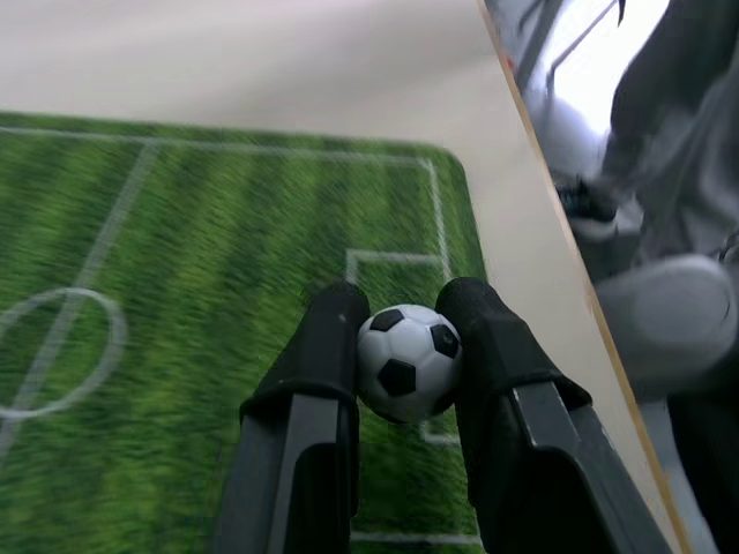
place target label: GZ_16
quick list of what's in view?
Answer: Black gripper fingers, a small soccer ball, a green soccer field mat, a pale tabletop, and part of a person and a chair at the right.
What's the distance between pixel x=411, y=169 and the ball @ x=407, y=361? Report lengths in m. Answer in a sentence.
Answer: Measured point to point, pixel x=411, y=169 and the ball @ x=407, y=361 are 0.113 m apart.
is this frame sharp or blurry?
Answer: Blurry, especially the background
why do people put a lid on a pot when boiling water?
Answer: It traps heat so the water boils faster.
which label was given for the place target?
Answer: GZ_16
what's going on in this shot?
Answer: A black two-fingered gripper is holding a small black and white soccer ball over a green mat printed like a soccer field, on a pale table.
I need to know which is nearer the camera, the ball @ x=407, y=361 or pixel x=299, y=120. Answer in a sentence.
Answer: The nearer to the camera, of the ball @ x=407, y=361 and pixel x=299, y=120, is the ball @ x=407, y=361.
